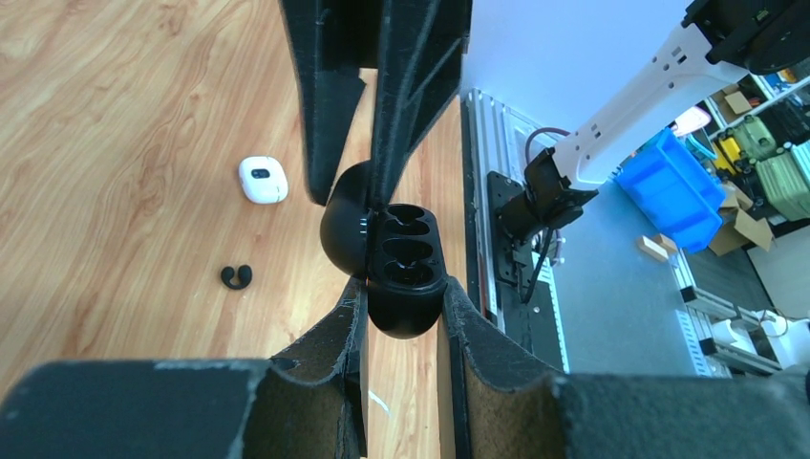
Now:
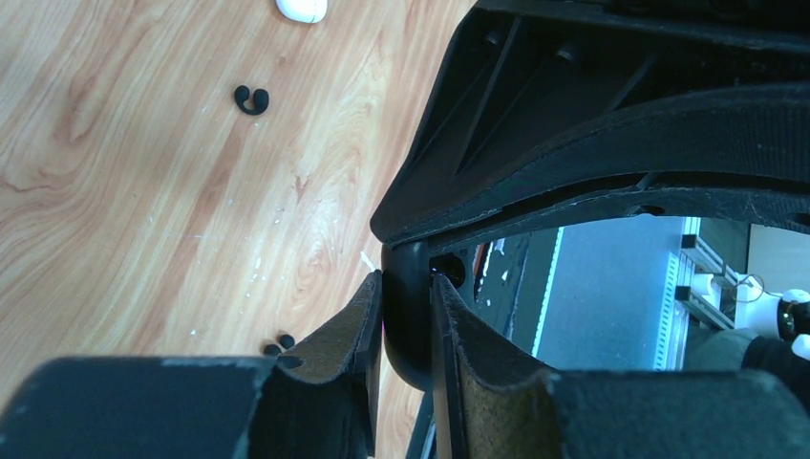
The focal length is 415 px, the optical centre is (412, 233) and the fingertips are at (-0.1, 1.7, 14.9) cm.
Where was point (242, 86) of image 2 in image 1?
[226, 267]
